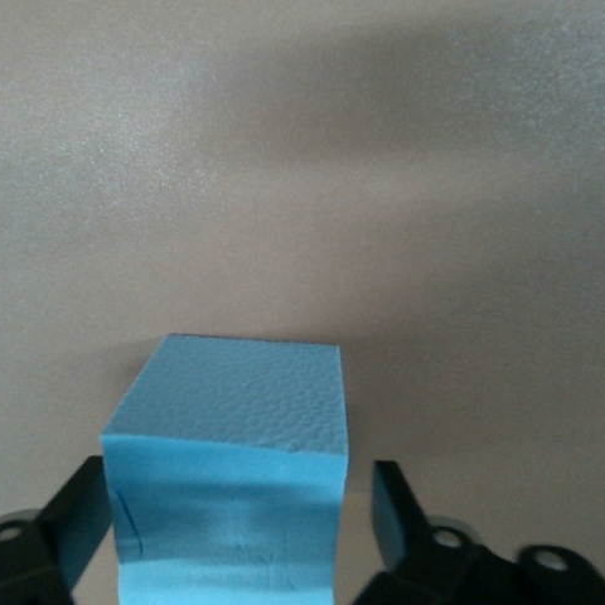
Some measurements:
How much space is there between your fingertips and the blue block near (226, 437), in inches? 2 inches
